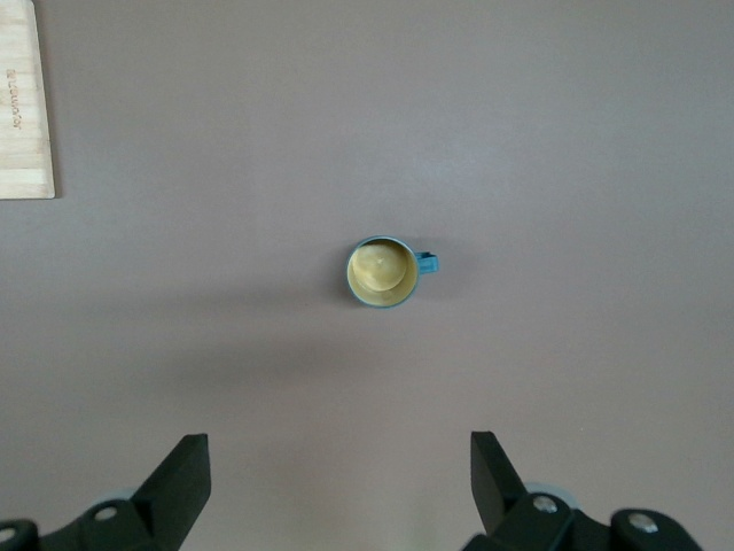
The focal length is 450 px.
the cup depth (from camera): 23.2 inches.
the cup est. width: 3.8 inches.
